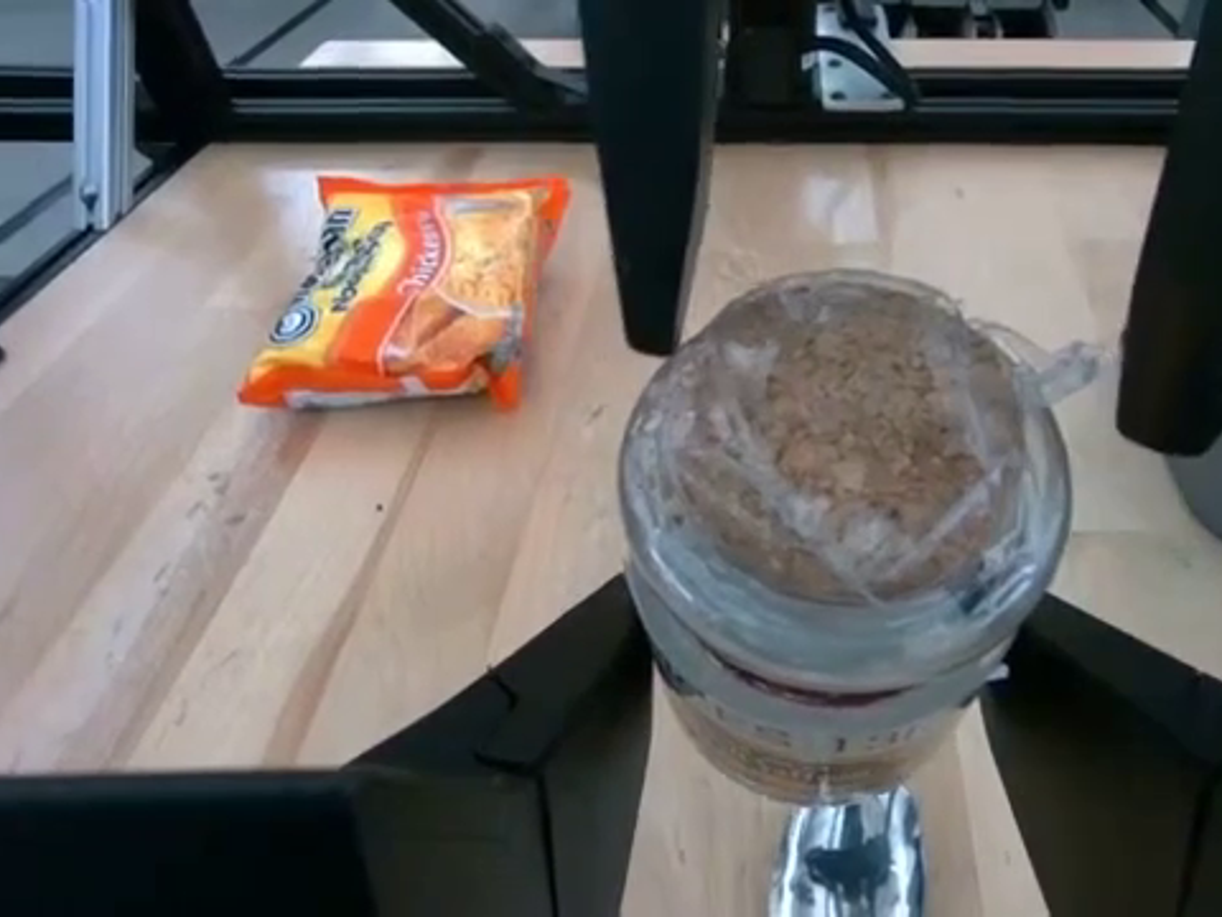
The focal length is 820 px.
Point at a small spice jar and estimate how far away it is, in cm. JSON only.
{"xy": [846, 475], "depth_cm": 6.3}
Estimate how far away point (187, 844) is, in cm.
3.5
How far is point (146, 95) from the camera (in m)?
0.489
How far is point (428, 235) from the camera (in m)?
0.358
